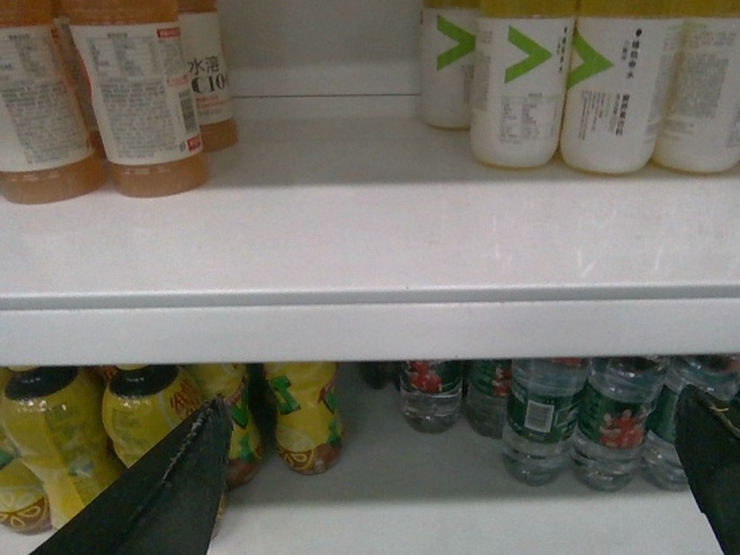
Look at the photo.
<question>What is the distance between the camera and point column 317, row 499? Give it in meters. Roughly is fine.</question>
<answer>About 0.51 m.</answer>
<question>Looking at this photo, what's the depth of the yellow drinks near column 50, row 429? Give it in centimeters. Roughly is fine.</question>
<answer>39 cm from the camera.</answer>
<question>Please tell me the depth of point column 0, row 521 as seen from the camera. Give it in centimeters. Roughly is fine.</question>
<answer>47 cm.</answer>
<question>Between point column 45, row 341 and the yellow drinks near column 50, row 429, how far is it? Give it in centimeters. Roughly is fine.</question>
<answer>I get 16 cm.</answer>
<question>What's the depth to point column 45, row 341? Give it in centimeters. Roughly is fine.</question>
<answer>27 cm or so.</answer>
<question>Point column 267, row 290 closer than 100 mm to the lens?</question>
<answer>No.</answer>
